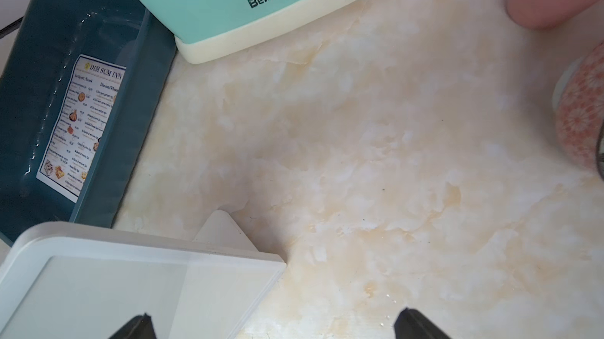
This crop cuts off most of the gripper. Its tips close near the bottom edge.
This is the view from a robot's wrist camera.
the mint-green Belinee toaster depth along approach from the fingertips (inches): 10.1
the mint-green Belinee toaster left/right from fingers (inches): 2.2 left
